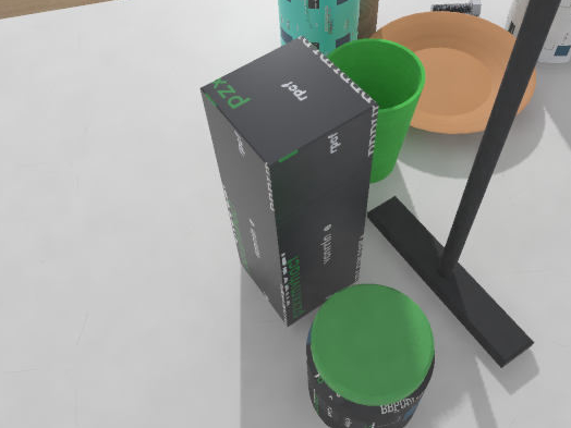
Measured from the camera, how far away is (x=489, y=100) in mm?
584

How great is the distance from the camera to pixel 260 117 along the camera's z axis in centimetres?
31.7

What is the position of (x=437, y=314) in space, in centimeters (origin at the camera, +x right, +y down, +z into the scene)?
(11.9, 7.8, 47.4)

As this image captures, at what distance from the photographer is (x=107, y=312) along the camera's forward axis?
48.9cm

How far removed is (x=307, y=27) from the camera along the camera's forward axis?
0.537m

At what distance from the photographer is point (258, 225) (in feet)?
1.252

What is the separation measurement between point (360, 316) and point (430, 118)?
26.8 centimetres

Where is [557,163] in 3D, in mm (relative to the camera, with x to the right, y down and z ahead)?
(245, -45, 546)

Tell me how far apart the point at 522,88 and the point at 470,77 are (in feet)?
1.043

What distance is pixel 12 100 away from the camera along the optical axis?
62.4 centimetres

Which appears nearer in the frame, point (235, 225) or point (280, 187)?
point (280, 187)

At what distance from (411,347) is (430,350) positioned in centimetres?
1.1

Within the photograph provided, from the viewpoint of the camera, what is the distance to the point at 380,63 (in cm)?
50.5

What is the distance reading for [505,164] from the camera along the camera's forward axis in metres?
0.549

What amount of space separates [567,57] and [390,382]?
0.418 meters

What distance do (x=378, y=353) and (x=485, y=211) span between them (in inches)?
8.56

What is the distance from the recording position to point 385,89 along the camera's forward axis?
52.3 cm

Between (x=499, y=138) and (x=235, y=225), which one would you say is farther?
(x=235, y=225)

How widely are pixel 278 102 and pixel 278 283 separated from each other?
14.6cm

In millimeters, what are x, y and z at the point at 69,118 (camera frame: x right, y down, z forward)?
(-220, -98, 607)
